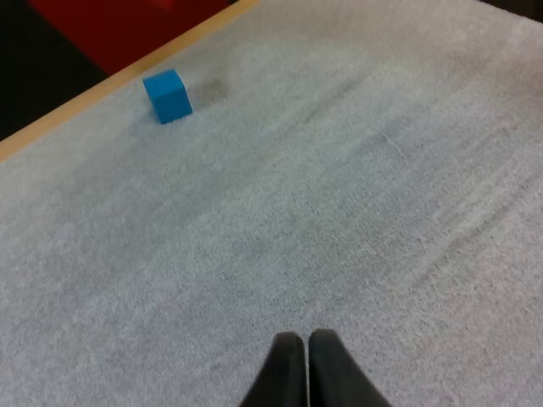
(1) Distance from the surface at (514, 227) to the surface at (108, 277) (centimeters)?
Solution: 36.3 centimeters.
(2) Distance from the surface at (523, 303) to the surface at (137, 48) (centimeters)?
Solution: 85.2 centimeters.
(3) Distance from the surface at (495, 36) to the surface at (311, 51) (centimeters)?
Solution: 22.4 centimeters.
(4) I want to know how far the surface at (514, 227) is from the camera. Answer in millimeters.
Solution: 456 millimeters.
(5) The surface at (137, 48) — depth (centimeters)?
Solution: 100.5 centimeters.
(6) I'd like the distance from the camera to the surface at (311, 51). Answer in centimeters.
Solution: 65.2 centimeters.
